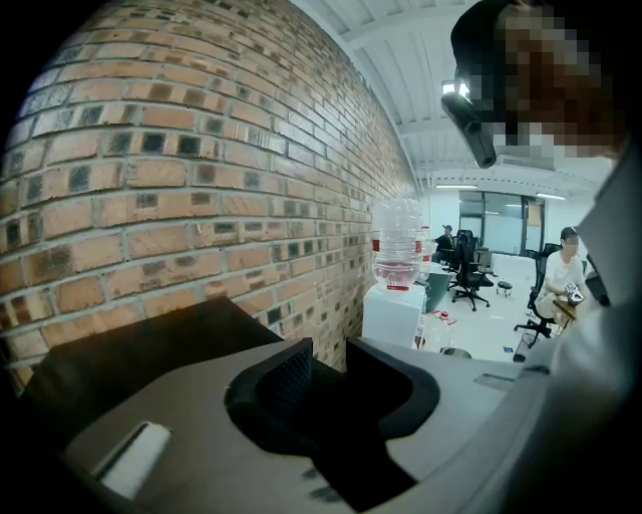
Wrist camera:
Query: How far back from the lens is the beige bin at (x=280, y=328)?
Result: Not found
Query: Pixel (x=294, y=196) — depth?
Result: 43.1 centimetres
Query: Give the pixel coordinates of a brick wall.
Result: (x=200, y=170)
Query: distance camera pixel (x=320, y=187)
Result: 52.0 centimetres
